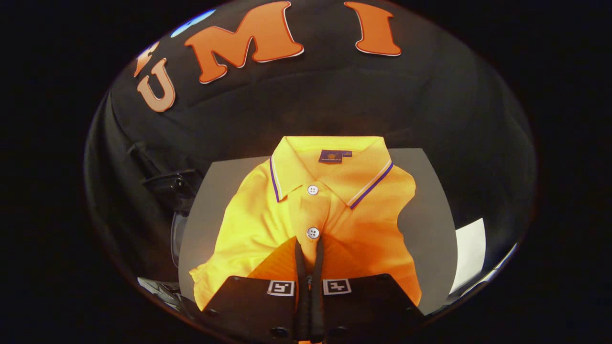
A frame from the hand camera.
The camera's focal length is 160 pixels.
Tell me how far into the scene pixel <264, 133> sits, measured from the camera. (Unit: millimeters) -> Depth: 608 millimeters.
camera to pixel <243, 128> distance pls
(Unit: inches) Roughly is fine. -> Maybe 23 inches.
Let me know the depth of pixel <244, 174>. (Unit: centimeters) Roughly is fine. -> The depth is 25 centimeters.
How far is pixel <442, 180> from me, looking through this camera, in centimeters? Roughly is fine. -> Somewhere near 72 centimeters.
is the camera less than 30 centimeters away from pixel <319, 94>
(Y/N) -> N
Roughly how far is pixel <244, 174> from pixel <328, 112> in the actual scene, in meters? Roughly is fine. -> I'd say 0.41 meters.
